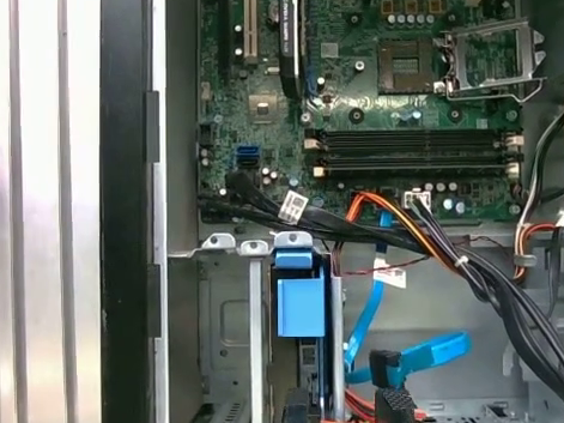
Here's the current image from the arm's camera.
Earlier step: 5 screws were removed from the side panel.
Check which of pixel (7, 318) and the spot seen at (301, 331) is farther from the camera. pixel (7, 318)
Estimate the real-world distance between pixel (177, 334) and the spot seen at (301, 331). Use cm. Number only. 12.1
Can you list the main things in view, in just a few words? Green circuit board, memory slots, black and coloured cables, blue plastic parts, metal case
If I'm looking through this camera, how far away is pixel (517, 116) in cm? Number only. 35.1
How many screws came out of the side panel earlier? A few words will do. 5 screws
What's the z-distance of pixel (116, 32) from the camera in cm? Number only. 21.2
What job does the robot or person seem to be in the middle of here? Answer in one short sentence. Someone seems to be working on the inside of an opened desktop computer.
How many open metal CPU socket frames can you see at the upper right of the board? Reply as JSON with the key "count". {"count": 1}
